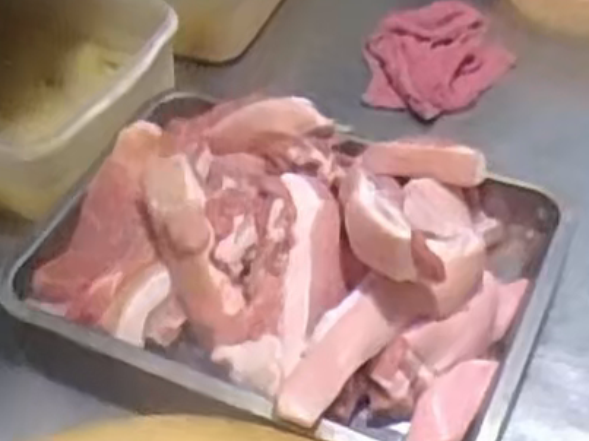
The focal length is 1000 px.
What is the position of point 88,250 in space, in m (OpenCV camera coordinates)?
(-0.147, 0.022, 0.717)

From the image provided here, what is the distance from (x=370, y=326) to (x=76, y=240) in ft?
0.757

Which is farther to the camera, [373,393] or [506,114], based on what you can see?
[506,114]

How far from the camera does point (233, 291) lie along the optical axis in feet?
2.165

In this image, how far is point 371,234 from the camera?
623mm

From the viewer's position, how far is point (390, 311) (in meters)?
0.629

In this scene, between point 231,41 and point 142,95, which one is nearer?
point 142,95

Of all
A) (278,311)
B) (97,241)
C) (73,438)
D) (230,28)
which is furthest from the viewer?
(230,28)

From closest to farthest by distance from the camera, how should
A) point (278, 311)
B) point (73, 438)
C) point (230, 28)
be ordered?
1. point (73, 438)
2. point (278, 311)
3. point (230, 28)

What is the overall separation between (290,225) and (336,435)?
162 mm

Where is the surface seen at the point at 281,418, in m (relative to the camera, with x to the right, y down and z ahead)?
(-0.008, 0.119, 0.598)

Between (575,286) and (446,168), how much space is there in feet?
0.432

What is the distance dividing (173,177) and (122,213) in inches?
2.03

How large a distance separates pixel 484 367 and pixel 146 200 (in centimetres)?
25.2

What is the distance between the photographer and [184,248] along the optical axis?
2.198 ft

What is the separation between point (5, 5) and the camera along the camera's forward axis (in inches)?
32.50

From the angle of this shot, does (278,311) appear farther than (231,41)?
No

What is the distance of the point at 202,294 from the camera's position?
66.4 cm

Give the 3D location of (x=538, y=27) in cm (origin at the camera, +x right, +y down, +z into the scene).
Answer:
(23.0, -18.2, 95.2)

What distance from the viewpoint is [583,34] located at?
0.969m

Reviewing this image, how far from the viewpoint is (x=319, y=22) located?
107.4 cm

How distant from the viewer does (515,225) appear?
74.7 centimetres

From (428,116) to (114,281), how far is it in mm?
337
